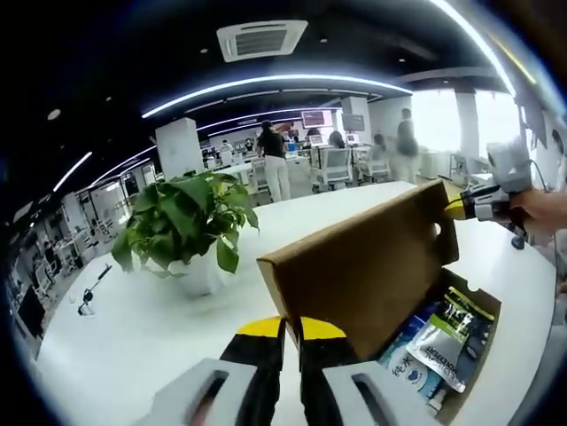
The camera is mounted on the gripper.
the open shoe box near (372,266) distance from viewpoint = 14.3cm
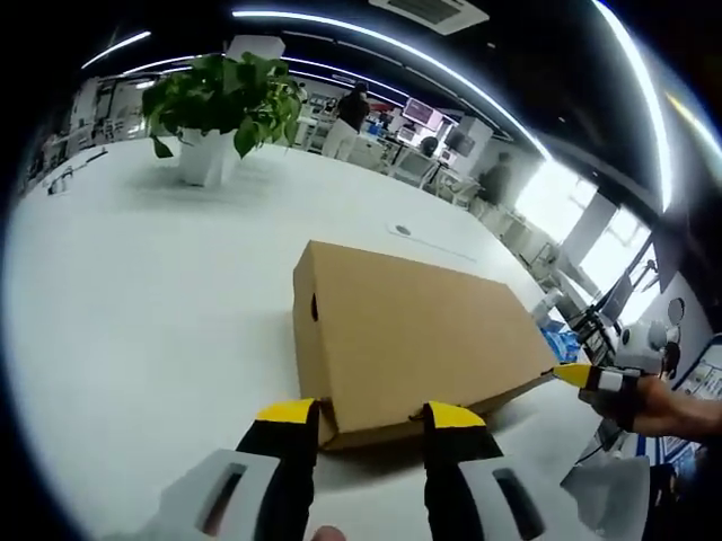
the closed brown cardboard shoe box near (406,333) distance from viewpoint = 15.4cm
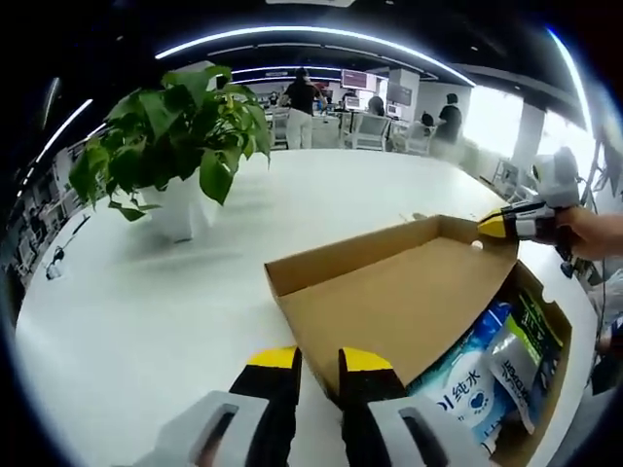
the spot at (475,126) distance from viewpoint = 294.2cm
